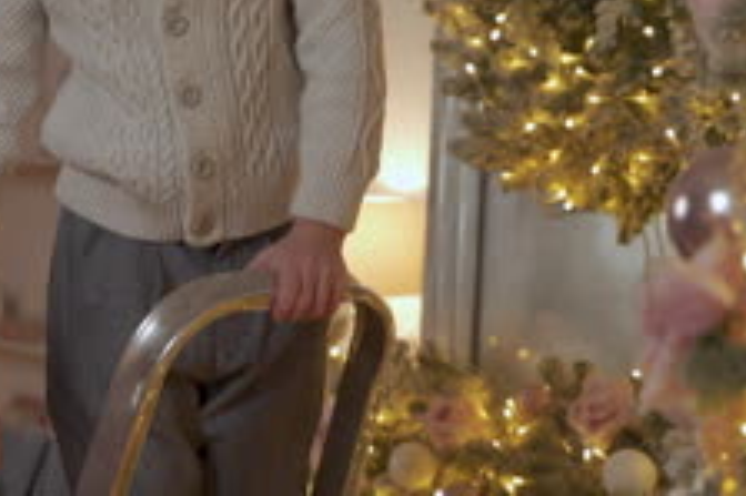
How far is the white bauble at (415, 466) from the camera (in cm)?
262.7
